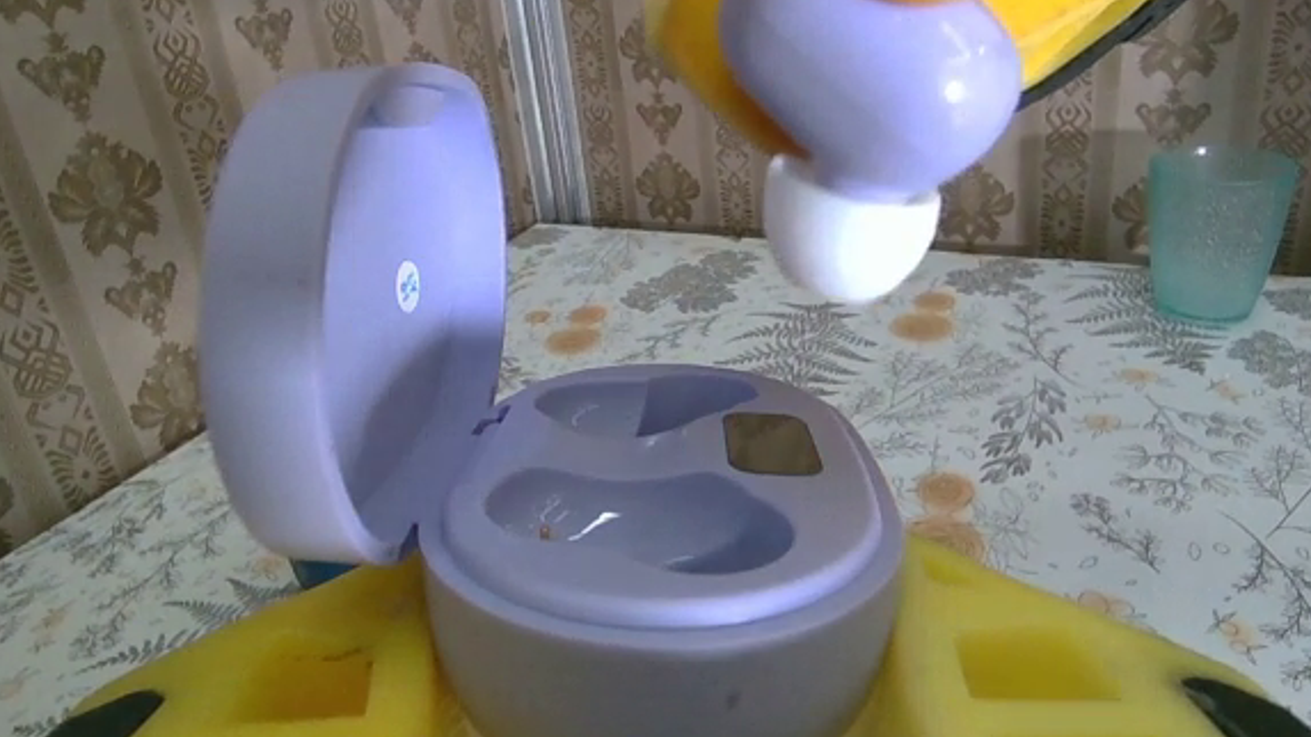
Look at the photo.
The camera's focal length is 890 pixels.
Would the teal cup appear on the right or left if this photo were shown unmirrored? right
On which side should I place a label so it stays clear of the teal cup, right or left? left
